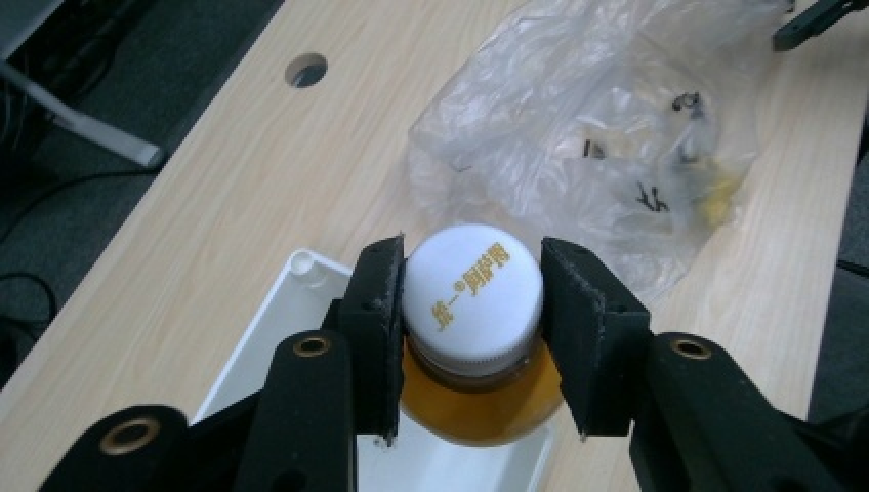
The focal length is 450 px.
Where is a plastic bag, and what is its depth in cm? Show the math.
Pixel: (583, 144)
Opposite edges: (468, 62), (749, 164)
Apparent size = √((749 - 468)² + (164 - 62)²) = 299 px
Physical size ≈ 22.7 cm
Distance from the camera = focal length · physical size / apparent size = 450 · 22.7 / 299 = 34.2 cm
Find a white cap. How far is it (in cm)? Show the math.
Pixel: (472, 298)
Opposite edges: (472, 224), (472, 376)
Apparent size = 376 - 224 = 152 px
Physical size ≈ 3.2 cm
Distance from the camera = focal length · physical size / apparent size = 450 · 3.2 / 152 = 9.5 cm
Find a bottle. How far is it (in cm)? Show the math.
Pixel: (480, 394)
Opposite edges: (481, 224), (481, 443)
Apparent size = 443 - 224 = 219 px
Physical size ≈ 4.8 cm
Distance from the camera = focal length · physical size / apparent size = 450 · 4.8 / 219 = 9.9 cm
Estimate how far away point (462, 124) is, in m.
0.340
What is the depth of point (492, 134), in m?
0.323
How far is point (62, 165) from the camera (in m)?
1.426
